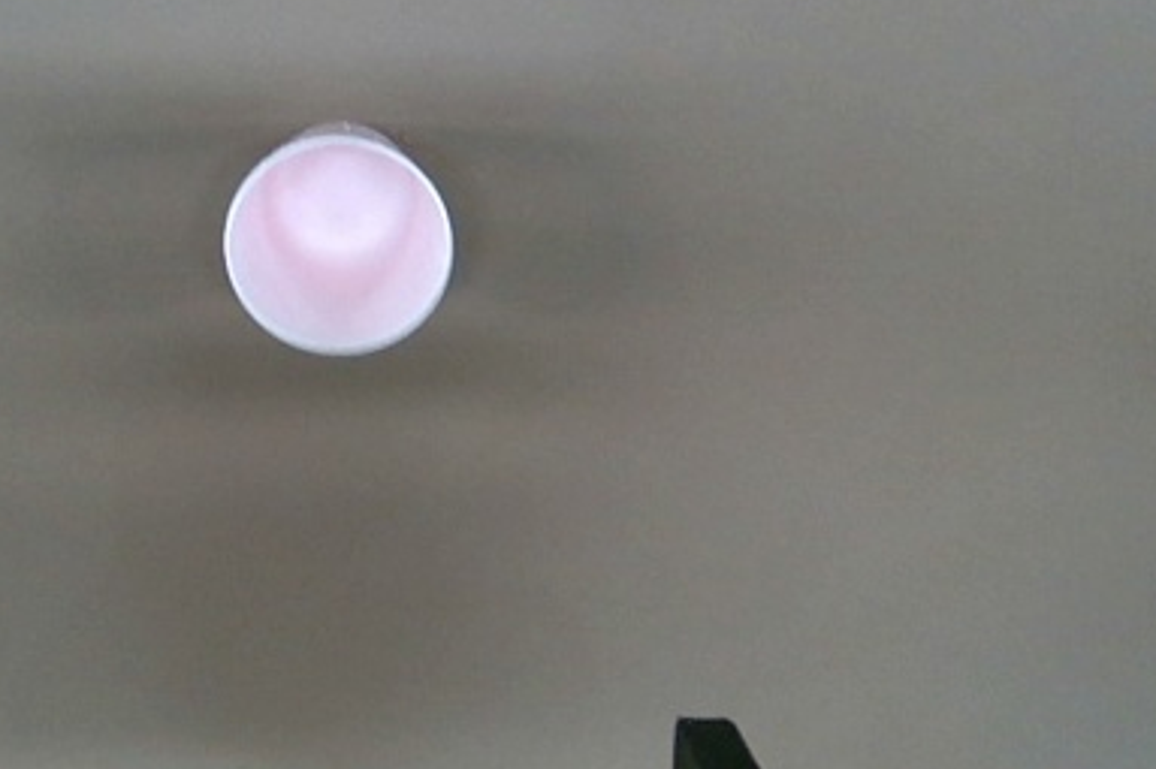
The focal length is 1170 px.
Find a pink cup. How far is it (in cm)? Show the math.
Pixel: (333, 227)
Endpoints: (260, 323), (416, 167)
Apparent size = sqrt((416 - 260)^2 + (323 - 167)^2) = 221 px
Physical size ≈ 8.3 cm
Distance = focal length * physical size / apparent size = 1170 * 8.3 / 221 = 43.9 cm
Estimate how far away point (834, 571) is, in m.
0.544
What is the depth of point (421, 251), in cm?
42.7
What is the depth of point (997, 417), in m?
0.522
